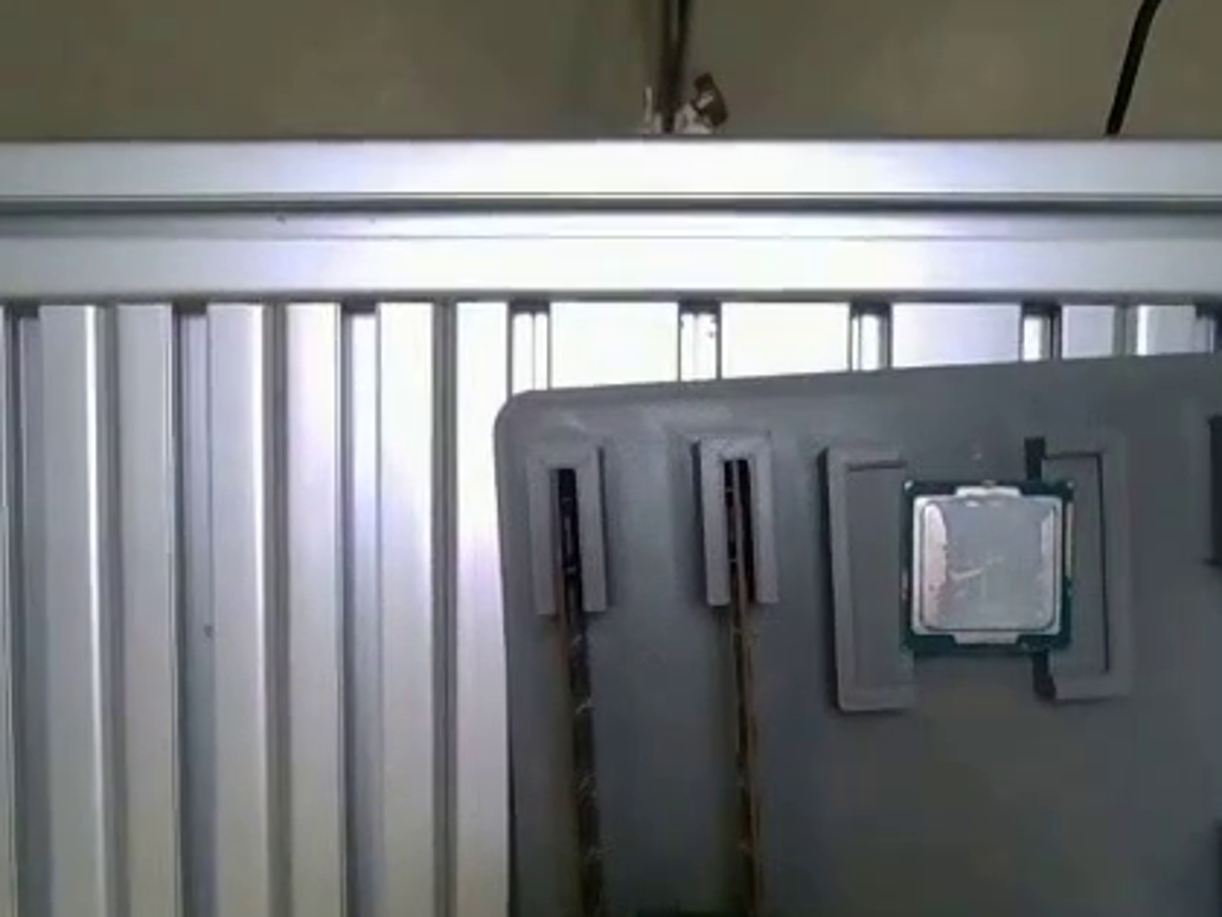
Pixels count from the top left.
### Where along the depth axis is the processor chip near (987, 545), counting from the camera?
24.7 cm.

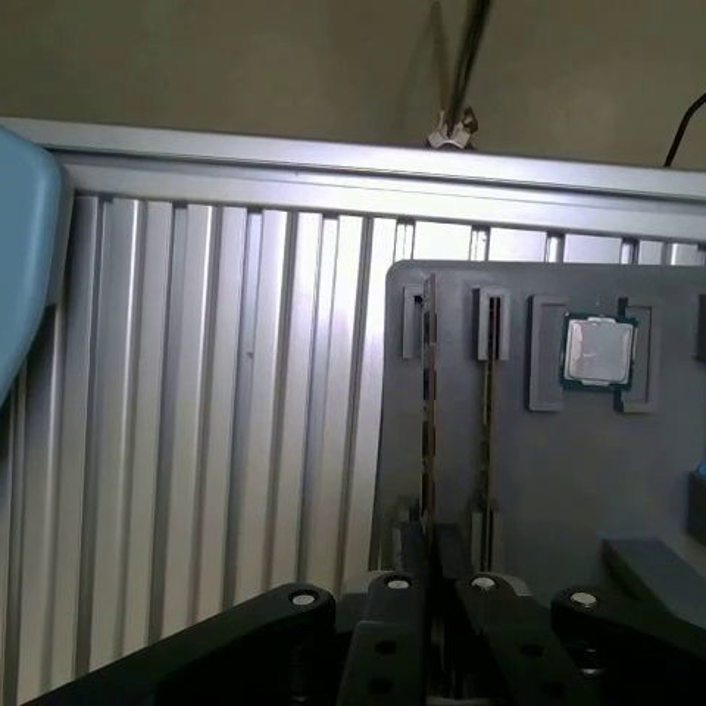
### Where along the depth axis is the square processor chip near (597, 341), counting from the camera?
28.7 cm.

